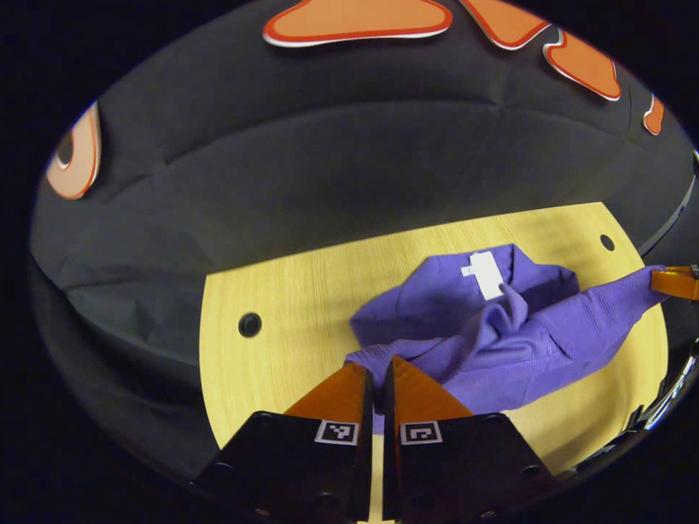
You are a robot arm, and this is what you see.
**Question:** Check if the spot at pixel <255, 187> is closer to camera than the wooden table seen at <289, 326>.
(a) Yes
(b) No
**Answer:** (a)

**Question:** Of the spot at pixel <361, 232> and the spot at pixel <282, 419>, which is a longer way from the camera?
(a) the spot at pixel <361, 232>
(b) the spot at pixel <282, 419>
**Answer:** (a)

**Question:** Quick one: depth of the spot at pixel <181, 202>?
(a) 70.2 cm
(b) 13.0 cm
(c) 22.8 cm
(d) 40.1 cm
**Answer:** (c)

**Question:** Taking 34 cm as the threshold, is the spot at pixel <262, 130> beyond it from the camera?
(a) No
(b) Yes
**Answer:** (a)

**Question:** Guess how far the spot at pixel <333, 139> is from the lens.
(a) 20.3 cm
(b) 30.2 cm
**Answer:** (a)

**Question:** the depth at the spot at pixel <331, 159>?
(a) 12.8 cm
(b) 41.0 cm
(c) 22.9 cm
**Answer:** (c)

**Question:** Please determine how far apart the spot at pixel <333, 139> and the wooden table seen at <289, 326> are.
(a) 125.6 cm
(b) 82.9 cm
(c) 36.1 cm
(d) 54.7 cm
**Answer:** (c)

